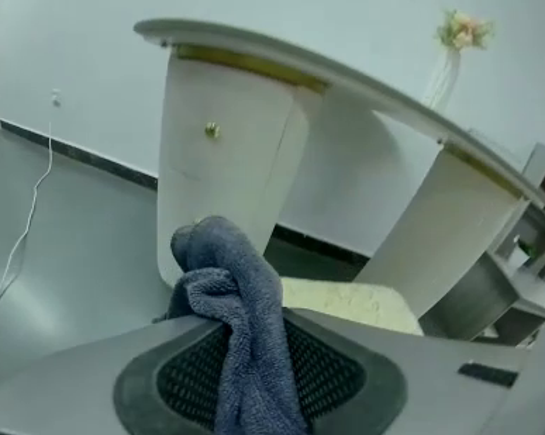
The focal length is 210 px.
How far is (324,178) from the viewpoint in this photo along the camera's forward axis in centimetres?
94.8

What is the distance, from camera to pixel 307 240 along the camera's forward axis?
3.731ft

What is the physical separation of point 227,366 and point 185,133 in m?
0.41

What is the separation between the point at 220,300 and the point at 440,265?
676 mm

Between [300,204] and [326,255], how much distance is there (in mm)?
341

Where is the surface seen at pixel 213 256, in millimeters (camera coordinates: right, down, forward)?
(-31, 21, 109)

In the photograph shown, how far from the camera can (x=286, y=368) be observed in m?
0.09

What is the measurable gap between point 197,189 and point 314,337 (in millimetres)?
416

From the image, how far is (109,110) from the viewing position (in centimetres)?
88.2

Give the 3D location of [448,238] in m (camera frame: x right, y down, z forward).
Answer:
(0.484, 0.061, 0.498)

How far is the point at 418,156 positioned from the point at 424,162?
4.2cm

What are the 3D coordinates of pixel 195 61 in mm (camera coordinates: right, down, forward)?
(-135, -280, 309)

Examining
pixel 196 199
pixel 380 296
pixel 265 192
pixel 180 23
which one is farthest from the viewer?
pixel 265 192

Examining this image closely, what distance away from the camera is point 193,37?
240 mm

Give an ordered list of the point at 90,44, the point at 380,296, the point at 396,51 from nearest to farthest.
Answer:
the point at 380,296
the point at 396,51
the point at 90,44

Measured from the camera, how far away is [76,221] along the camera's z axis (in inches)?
30.30

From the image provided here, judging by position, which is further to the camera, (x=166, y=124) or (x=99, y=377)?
(x=166, y=124)

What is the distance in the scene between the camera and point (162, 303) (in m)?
0.67

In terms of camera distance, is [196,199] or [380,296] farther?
[196,199]

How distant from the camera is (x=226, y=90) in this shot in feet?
1.07

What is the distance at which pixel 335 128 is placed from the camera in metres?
0.83

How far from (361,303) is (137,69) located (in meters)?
1.24
